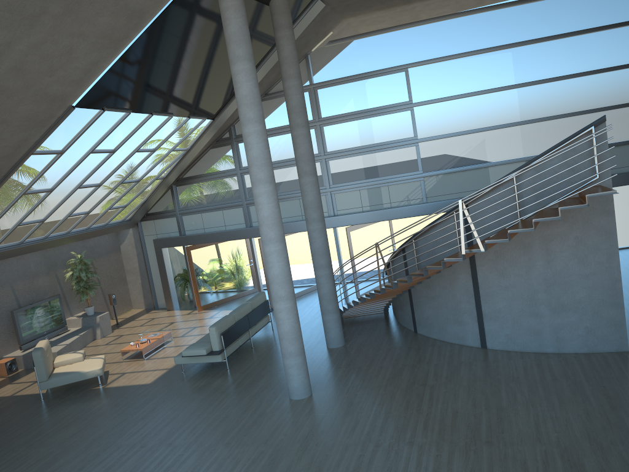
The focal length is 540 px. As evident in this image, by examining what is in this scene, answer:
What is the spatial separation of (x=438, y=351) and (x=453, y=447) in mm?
3304

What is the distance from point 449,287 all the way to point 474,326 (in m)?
0.80

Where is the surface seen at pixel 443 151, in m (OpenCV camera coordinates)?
(3.26, -2.13, 13.73)

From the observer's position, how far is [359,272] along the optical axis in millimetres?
14389

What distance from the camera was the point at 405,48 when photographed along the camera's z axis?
44.5 feet

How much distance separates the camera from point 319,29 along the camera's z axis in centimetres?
1315

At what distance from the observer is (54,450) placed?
8.34 meters

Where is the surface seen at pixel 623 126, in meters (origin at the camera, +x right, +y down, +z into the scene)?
(7.44, -2.64, 13.12)

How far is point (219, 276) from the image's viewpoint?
1673cm

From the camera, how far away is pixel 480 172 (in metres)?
13.7

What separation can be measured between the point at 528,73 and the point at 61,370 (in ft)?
40.9

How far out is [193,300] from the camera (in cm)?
1680

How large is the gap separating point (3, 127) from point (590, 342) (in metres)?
9.70

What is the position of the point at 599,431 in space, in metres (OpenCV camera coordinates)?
(3.34, 2.29, 6.38)

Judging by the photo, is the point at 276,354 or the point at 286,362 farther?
the point at 276,354

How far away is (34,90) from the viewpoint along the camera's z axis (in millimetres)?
8004

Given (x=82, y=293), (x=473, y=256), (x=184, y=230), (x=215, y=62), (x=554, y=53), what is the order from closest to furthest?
1. (x=473, y=256)
2. (x=215, y=62)
3. (x=554, y=53)
4. (x=82, y=293)
5. (x=184, y=230)

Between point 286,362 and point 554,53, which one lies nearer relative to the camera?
point 286,362

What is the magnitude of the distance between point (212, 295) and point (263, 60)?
24.2 feet

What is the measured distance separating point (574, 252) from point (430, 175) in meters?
5.76

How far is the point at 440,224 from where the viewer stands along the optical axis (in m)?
9.72

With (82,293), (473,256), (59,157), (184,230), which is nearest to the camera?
(473,256)

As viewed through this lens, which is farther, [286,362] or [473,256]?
[473,256]
